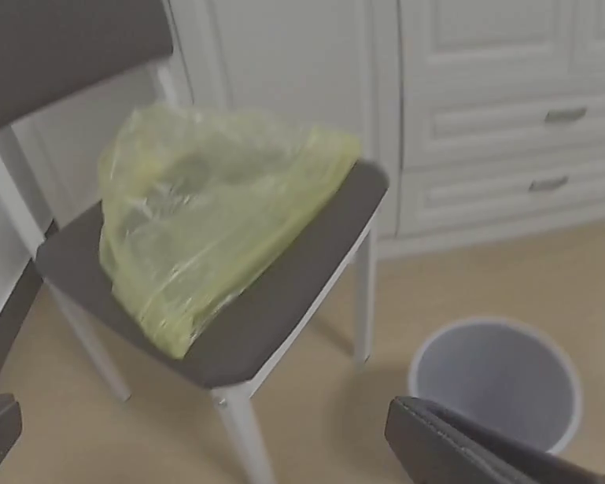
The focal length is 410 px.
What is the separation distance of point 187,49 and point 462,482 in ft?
2.409

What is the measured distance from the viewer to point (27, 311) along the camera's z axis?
0.965 metres

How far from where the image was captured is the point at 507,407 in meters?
0.635

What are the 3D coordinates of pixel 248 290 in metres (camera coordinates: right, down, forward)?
(-0.052, 0.048, 0.399)

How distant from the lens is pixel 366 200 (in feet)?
1.695

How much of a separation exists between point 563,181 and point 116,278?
104.6cm

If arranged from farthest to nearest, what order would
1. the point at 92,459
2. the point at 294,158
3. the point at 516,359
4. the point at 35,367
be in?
the point at 35,367
the point at 92,459
the point at 516,359
the point at 294,158

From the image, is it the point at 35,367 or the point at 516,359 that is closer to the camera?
the point at 516,359

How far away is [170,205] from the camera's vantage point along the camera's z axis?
388 millimetres

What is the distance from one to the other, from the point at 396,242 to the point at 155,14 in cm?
74.3

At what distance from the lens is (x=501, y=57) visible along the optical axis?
2.464 feet

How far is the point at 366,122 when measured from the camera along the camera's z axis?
802mm

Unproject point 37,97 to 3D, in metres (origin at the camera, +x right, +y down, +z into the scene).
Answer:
(-0.342, -0.189, 0.439)

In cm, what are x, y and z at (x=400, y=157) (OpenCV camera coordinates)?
(20.9, -17.3, 86.3)

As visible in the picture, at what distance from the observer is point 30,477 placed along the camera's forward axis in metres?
0.625

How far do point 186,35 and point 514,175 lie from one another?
78.6cm

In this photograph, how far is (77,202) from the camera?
32.21 inches

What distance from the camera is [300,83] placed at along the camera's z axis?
73.3 centimetres

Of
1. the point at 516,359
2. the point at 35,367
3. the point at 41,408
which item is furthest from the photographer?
the point at 35,367

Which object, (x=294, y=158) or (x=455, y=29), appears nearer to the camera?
(x=294, y=158)

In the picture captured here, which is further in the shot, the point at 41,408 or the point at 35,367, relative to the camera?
the point at 35,367

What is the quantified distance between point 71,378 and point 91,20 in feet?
2.484

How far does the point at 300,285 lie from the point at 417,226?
65.5 cm
